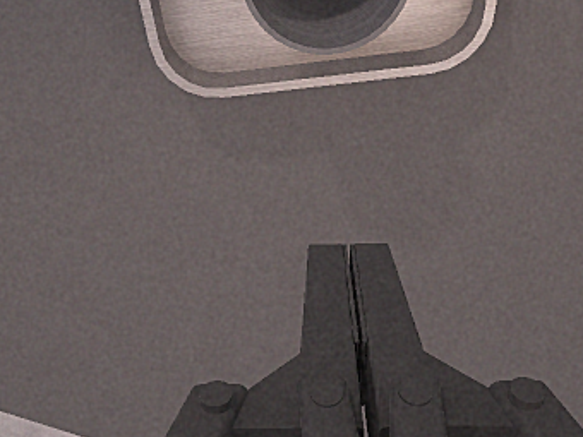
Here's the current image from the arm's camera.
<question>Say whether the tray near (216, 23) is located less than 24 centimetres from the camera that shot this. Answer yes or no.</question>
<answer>no</answer>
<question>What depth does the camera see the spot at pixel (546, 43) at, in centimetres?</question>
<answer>I'd say 39.7 centimetres.</answer>
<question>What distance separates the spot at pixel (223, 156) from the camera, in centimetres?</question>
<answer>Roughly 43.5 centimetres.</answer>
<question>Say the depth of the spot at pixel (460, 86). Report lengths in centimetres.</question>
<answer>41.1 centimetres, roughly.</answer>
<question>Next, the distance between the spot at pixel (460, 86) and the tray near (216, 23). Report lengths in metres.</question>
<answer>That's roughly 0.153 metres.</answer>
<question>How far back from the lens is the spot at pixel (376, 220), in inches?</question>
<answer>It's about 18.3 inches away.</answer>
